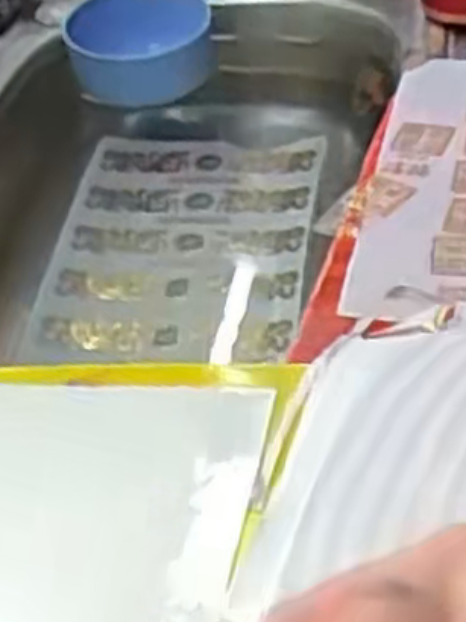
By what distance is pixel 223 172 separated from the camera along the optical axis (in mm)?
800

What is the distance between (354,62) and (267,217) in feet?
0.573

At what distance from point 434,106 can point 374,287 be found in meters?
0.191

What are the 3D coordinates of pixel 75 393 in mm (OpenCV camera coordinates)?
(-73, 39, 495)

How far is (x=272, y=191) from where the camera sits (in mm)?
776

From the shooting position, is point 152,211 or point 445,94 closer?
point 445,94

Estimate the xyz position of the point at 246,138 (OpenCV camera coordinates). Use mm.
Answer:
(11, -133, 829)

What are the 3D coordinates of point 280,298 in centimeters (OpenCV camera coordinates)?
(3.0, -0.8, 68.4)

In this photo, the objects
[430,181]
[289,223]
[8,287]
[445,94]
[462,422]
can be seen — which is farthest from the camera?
[8,287]

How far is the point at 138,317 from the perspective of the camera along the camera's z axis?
2.294 feet

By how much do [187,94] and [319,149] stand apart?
0.110m

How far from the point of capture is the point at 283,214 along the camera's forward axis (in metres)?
0.752

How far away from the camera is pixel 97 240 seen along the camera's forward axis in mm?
770

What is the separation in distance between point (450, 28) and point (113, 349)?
1.084 ft

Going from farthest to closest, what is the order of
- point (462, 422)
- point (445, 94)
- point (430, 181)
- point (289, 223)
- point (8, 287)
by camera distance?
point (8, 287) > point (289, 223) > point (445, 94) > point (430, 181) > point (462, 422)

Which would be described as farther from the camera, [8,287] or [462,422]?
[8,287]

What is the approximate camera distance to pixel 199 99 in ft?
2.691

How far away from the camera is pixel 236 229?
75.3 centimetres

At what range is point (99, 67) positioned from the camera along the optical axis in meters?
0.790

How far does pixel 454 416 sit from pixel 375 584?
267mm

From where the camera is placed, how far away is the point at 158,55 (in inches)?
31.51

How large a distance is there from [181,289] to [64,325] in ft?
0.270

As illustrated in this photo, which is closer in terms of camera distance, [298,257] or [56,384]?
[56,384]
